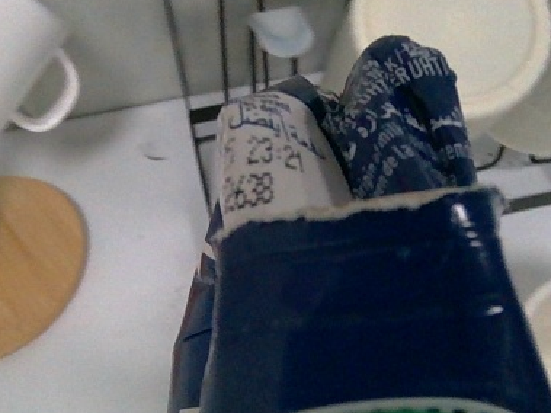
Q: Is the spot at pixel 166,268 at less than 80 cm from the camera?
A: Yes.
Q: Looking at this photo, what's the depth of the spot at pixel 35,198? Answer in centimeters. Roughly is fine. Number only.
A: 35
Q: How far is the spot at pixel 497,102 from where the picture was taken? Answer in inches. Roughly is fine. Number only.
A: 8
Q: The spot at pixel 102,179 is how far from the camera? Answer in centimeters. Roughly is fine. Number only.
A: 38
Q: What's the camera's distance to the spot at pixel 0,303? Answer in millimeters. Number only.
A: 310
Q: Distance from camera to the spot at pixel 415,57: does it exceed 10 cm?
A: No.
